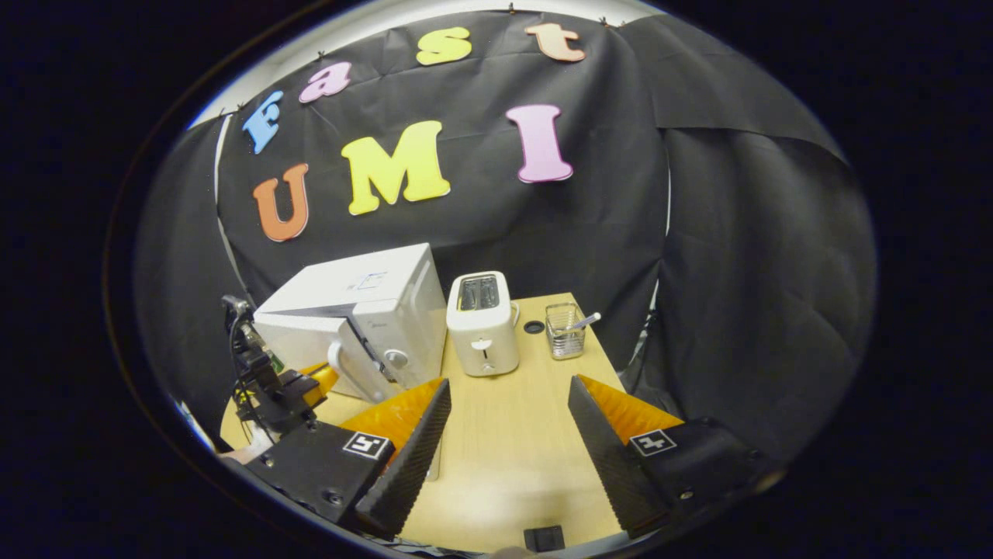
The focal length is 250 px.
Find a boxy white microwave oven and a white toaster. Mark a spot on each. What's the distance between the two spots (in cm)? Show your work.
Boxy white microwave oven: pixel (353, 317), depth ≈ 37.5 cm
White toaster: pixel (481, 317), depth ≈ 44.1 cm
Offset in the image plane ≈ 22.3 cm
Depth offset = 44.1 − 37.5 = 6.6 cm
Distance = √(offset in the image plane² + depth offset²) = √(22.3² + 6.6²) = 23.3 cm
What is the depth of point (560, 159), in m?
0.636
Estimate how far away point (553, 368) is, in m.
0.500
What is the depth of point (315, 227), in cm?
69.8
